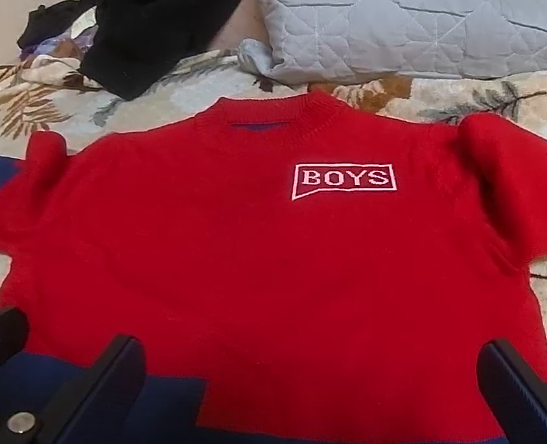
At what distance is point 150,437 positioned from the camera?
18.9 centimetres

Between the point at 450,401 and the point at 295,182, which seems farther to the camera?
the point at 295,182

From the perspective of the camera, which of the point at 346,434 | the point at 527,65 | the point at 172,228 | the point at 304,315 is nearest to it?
the point at 346,434

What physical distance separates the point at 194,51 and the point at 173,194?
13.26 inches

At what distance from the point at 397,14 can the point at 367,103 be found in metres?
0.12

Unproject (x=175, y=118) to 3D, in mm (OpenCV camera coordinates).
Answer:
(-117, -121, 453)

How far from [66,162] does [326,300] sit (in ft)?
1.02

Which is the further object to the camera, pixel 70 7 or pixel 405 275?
pixel 70 7

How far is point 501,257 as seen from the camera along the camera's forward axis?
0.24m

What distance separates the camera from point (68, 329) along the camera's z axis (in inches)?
9.71

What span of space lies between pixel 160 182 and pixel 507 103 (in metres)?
0.37

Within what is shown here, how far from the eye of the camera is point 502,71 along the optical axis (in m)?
0.40

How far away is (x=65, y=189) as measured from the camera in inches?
13.82

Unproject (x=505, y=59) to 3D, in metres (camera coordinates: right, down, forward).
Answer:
(0.276, -0.199, 0.395)

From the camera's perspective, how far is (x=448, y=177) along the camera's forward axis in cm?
31.0

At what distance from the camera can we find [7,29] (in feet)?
3.01

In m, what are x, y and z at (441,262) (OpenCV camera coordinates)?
(0.113, 0.028, 0.252)

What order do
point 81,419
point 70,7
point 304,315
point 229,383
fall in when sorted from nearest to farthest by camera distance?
point 81,419
point 229,383
point 304,315
point 70,7

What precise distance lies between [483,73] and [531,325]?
331 millimetres

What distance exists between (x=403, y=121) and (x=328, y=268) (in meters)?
0.20

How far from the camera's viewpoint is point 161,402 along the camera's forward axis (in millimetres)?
205

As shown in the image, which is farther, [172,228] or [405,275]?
[172,228]

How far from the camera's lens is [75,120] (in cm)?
48.5
